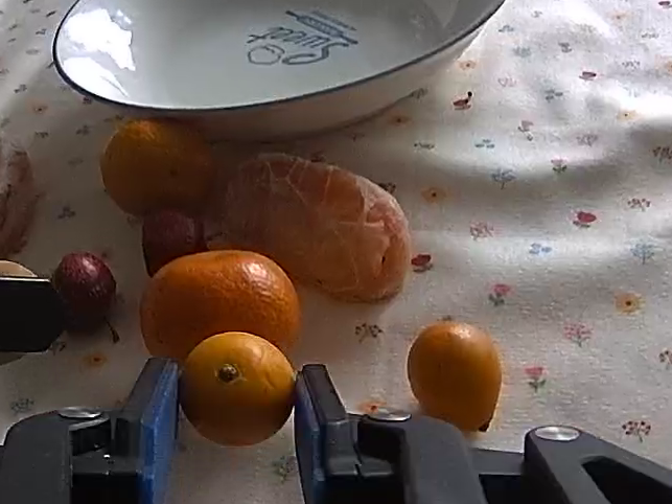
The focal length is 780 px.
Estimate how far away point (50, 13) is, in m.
0.477
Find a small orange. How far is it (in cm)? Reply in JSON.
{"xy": [233, 382], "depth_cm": 13.5}
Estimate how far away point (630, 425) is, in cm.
17.9
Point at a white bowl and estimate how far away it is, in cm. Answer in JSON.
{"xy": [285, 19], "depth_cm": 38.1}
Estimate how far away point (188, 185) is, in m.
0.270
